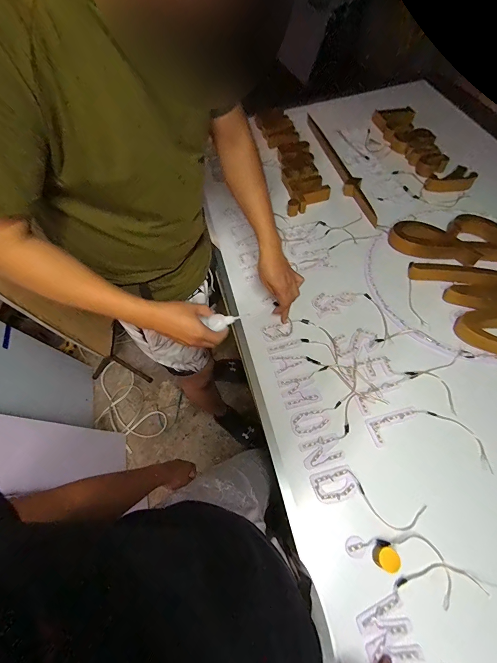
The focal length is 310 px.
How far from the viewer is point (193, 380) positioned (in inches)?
61.30

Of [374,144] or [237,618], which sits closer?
[237,618]

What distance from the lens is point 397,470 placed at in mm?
624

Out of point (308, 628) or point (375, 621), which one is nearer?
point (308, 628)

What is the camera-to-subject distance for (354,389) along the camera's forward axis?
67.9 cm

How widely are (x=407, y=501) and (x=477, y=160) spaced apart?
1068mm

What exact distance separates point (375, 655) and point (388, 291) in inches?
27.39

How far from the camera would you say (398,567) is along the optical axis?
1.611 feet

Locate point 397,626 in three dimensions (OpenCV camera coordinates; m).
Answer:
(0.235, 0.466, 0.489)

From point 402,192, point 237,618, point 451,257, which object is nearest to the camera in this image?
point 237,618

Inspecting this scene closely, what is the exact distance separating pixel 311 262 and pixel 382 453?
1.671 feet

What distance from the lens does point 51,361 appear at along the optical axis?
4.436 feet

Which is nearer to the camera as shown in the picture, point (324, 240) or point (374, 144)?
point (324, 240)

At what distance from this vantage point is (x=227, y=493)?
1.856 ft

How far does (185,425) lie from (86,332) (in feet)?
2.086

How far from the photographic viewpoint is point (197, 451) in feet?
4.582

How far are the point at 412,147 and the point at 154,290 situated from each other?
1.011 m

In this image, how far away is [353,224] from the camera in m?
0.921

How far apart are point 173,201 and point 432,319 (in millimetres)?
638

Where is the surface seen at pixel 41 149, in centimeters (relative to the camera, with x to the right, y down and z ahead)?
(-24.8, -21.8, 37.1)

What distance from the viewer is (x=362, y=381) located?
68.7 centimetres

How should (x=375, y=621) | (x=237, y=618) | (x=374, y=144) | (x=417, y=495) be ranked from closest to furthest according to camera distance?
(x=237, y=618), (x=375, y=621), (x=417, y=495), (x=374, y=144)

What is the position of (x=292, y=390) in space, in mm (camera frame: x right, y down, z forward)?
(99, 132, 692)
